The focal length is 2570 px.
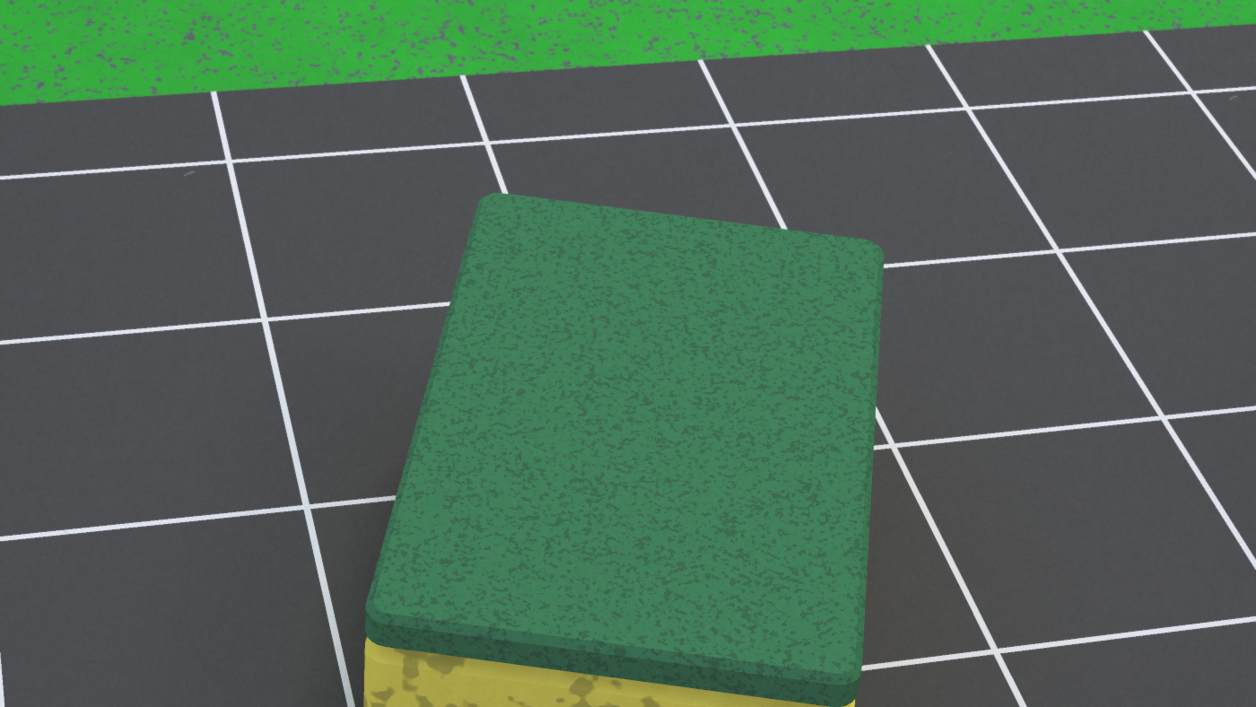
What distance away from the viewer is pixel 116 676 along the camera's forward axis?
368 millimetres

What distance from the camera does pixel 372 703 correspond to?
1.103ft

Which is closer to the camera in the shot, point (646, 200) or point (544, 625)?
point (544, 625)

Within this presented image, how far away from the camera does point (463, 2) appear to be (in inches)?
73.09

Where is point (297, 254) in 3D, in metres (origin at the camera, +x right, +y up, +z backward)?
(-0.058, 0.017, -0.452)

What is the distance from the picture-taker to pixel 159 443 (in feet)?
1.342

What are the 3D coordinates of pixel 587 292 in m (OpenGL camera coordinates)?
(-0.006, 0.009, -0.384)

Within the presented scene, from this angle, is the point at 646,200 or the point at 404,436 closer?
the point at 404,436

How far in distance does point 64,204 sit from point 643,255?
0.403ft

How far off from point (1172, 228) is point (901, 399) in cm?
7.9

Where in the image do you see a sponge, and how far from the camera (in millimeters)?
[636, 469], 353 millimeters

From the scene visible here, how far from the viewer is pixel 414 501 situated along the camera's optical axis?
344 mm

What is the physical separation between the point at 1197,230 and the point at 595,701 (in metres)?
0.197

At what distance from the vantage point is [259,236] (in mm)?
455

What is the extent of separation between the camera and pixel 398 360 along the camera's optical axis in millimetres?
431

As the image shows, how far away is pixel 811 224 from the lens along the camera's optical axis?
47.1 cm

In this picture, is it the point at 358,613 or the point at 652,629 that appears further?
the point at 358,613

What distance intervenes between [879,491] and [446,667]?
106 mm
